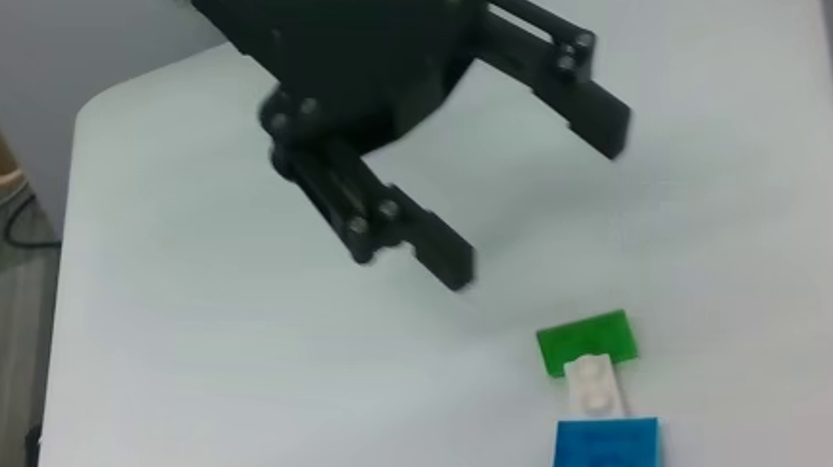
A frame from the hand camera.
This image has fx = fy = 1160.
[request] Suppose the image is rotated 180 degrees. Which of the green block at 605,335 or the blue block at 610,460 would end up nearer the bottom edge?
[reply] the green block
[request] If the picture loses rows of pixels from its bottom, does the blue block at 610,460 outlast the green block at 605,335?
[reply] no
